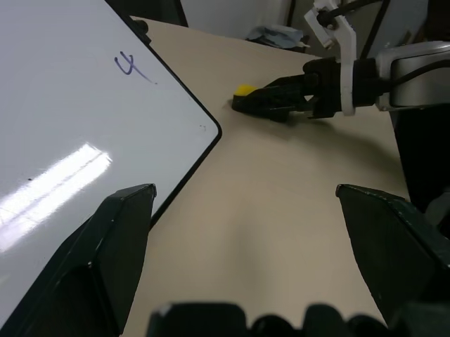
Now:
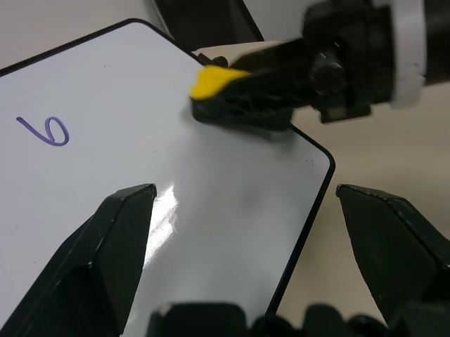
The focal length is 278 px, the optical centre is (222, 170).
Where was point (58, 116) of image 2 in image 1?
out of view
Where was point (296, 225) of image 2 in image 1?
[184, 172]
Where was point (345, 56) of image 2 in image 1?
moved
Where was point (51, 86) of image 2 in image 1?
out of view
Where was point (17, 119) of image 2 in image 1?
out of view
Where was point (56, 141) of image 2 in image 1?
out of view
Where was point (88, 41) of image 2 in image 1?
out of view
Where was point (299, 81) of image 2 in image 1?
moved
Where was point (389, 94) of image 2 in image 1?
moved
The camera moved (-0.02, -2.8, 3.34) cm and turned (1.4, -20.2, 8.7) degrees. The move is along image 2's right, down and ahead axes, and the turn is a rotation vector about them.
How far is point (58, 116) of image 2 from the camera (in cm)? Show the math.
In image 1: out of view, so can't triangulate
Depth ≈ 15.2 cm
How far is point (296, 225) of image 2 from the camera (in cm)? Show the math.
In image 1: (184, 172)
Lens distortion: small
With the camera's turn undone = (184, 172) rotated by (-1.4, 20.2, -8.7) degrees = (284, 177)
Parallax in y = 177 - 225 = -48 px
Pixels from centre = 177 - 170 = 7 px
Depth = (focal length × move down - pixels from centre × move ahead) / parallax = (278 × (-2.8) - 7 × 3.34) / (-48) = (-778.4 - 23.38) / (-48) = -801.78 / (-48) = 16.7 cm
